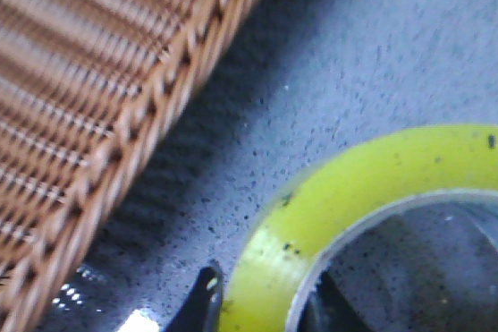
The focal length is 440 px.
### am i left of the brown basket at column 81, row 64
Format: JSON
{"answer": false}

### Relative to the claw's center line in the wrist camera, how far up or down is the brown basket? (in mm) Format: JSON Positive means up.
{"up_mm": 47}

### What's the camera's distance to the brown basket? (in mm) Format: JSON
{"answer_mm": 216}

